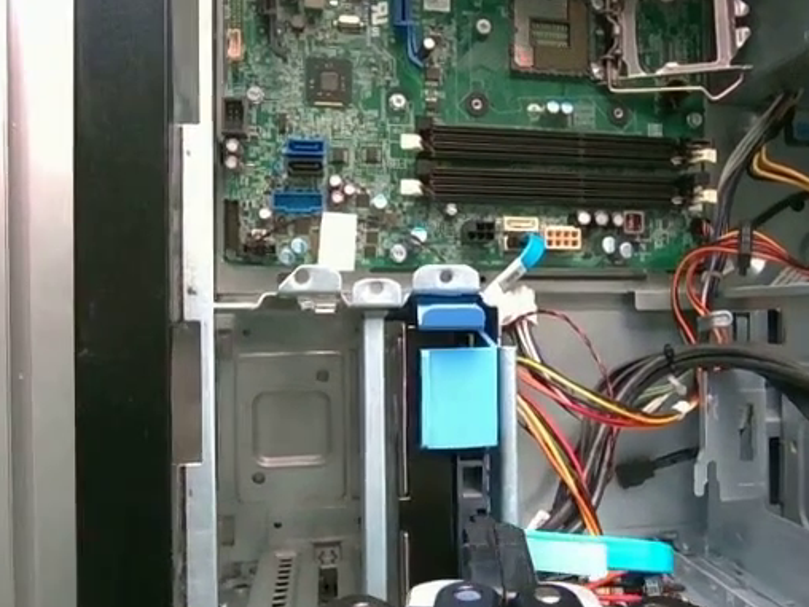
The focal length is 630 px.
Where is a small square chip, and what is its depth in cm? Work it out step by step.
Location: (327, 75)
Edge pixels: (328, 59), (328, 105)
Span in pixels = 105 - 59 = 46 px
True span ≈ 2.2 cm
Depth = focal length * true span / span in pixels = 630 * 2.2 / 46 = 30.1 cm
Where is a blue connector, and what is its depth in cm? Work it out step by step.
Location: (289, 203)
Edge pixels: (273, 203), (322, 203)
Span in pixels = 322 - 273 = 49 px
True span ≈ 2.2 cm
Depth = focal length * true span / span in pixels = 630 * 2.2 / 49 = 28.3 cm
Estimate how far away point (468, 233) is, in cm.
29.8
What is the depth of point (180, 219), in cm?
14.1
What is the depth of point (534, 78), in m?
0.315
